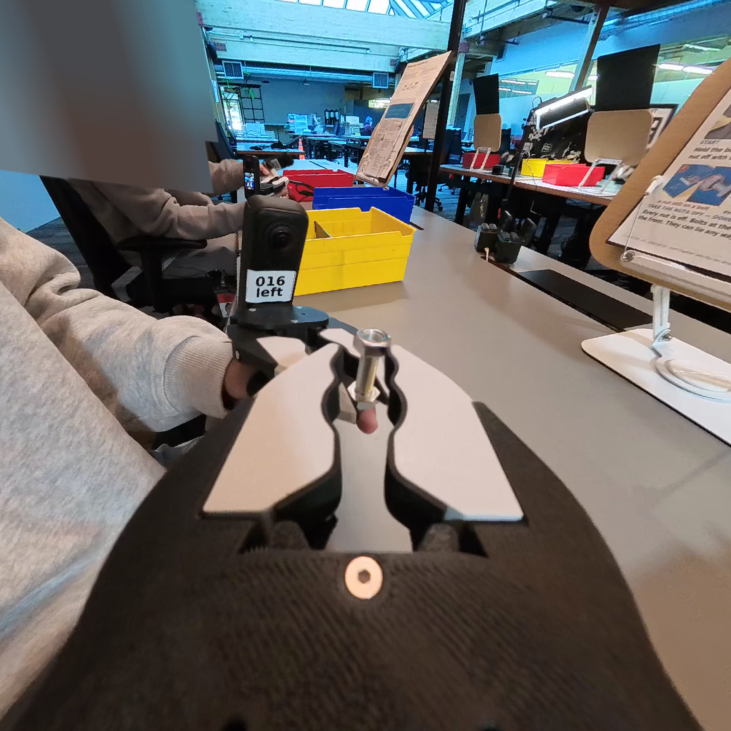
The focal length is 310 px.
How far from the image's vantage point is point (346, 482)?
0.900 ft

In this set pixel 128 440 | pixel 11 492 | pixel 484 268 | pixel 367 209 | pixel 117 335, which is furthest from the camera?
pixel 367 209

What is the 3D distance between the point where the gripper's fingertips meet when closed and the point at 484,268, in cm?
66.0

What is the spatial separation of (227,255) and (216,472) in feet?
3.66

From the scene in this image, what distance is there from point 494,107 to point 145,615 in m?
3.09

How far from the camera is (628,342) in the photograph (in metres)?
0.46

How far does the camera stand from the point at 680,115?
1.145ft

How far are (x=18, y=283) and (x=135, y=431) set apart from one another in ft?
0.54

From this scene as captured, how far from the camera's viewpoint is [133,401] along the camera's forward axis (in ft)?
0.96

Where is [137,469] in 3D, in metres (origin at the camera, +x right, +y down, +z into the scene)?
(-0.196, 0.090, 0.264)

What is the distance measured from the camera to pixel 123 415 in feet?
0.99

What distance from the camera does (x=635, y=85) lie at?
1406mm

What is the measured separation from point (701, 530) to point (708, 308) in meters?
1.60

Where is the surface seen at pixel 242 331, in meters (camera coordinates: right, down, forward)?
(-0.087, -0.024, 0.217)

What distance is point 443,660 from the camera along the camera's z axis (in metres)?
0.04

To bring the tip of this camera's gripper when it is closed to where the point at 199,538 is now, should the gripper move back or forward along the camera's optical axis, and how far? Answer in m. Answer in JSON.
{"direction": "back", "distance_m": 0.087}

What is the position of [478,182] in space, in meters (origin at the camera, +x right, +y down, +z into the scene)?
(0.955, -1.548, 2.596)

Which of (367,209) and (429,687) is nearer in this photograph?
(429,687)

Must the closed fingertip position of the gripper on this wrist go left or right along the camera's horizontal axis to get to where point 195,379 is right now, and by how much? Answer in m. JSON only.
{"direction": "left", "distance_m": 0.153}

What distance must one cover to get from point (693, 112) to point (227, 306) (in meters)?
1.12

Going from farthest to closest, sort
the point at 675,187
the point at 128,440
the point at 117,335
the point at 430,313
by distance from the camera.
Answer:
the point at 430,313
the point at 675,187
the point at 117,335
the point at 128,440

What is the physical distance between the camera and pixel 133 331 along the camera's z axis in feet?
0.97

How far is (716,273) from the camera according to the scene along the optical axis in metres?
0.30

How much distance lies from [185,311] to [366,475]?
1.26 m

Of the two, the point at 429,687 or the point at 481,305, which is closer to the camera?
the point at 429,687

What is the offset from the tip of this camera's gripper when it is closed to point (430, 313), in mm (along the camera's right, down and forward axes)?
(114, -84, 388)

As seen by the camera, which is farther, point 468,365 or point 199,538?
point 468,365
